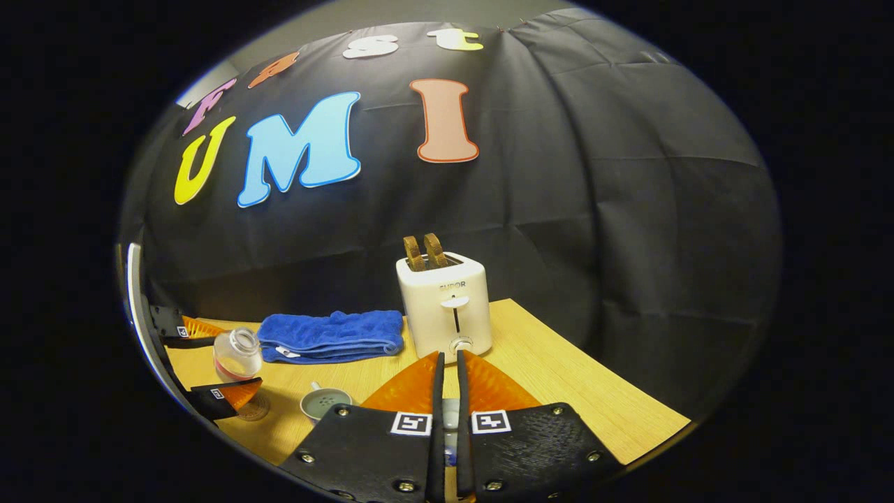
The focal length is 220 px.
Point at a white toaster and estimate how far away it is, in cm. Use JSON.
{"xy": [442, 292], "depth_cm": 28.3}
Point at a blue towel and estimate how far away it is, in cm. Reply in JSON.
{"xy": [339, 337], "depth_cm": 36.1}
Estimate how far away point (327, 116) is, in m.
0.388
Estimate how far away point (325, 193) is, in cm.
42.6
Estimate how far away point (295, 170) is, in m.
0.393
